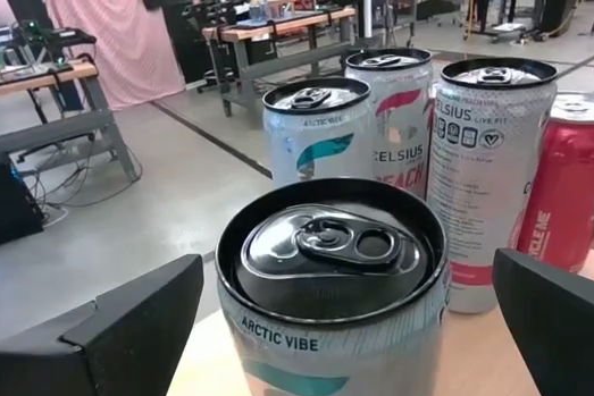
Were the red can near column 588, row 134 dragged directly toward the gripper, would it drift right or left in this view? left
From this camera angle, which side of the red can near column 588, row 134 should you avoid searching to find the silver can near column 318, row 114: left or right? right
